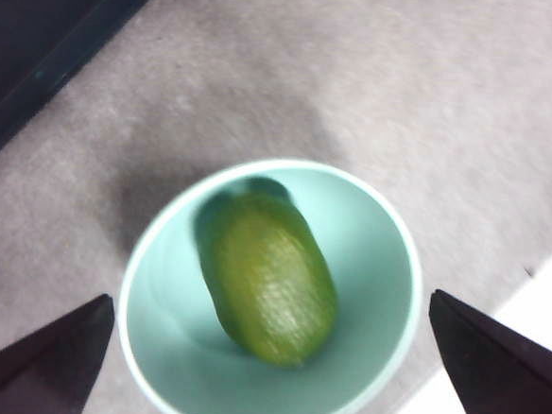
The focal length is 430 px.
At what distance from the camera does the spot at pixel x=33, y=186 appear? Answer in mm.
194 millimetres.
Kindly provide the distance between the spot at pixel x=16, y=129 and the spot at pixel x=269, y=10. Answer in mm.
123 millimetres.
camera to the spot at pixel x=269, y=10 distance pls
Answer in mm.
195 millimetres.
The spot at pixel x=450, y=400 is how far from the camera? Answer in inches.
10.4 inches.
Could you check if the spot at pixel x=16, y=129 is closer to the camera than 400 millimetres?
Yes.
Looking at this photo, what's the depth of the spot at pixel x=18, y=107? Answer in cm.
18.4 centimetres.
